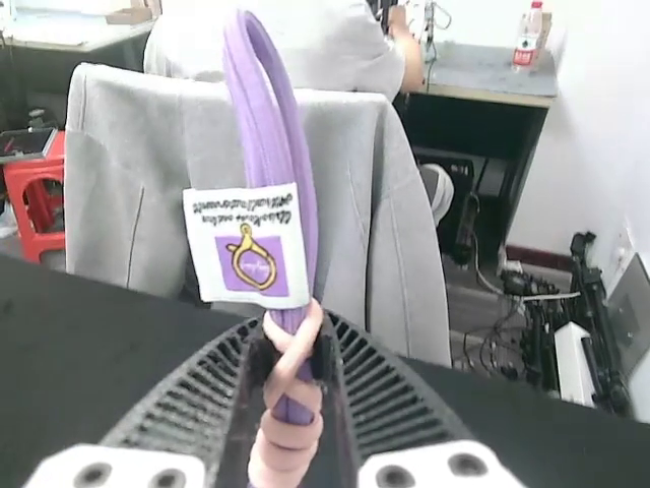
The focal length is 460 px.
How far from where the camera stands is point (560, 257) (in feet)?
5.440

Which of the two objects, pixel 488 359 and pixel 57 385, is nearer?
pixel 57 385

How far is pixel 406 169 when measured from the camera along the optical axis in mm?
555

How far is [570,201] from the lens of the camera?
151.8cm

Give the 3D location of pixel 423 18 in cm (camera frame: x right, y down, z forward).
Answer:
(36.9, -77.2, 163.9)

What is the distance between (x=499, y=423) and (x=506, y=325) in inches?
41.83

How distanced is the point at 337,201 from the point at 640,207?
89.1 centimetres

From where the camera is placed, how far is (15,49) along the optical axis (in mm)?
1810

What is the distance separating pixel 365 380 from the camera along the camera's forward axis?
0.102 meters

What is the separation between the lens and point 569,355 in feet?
3.204

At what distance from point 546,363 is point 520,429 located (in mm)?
731

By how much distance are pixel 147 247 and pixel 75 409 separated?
0.877 feet

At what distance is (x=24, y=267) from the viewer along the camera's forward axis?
658 mm

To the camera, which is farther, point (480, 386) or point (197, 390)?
point (480, 386)

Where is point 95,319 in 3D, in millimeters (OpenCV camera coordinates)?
(-278, 103, 578)

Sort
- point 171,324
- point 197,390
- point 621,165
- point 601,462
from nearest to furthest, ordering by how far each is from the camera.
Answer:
point 197,390, point 601,462, point 171,324, point 621,165

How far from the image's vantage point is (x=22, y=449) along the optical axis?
446 mm

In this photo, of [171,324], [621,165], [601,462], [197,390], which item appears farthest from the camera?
[621,165]

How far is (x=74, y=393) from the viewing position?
19.49 inches

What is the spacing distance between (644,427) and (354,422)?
48.8 cm

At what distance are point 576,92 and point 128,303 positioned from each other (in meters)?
1.417

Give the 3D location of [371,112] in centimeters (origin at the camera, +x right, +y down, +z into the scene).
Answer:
(6.0, -14.4, 53.3)

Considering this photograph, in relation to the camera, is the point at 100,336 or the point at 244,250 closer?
the point at 244,250
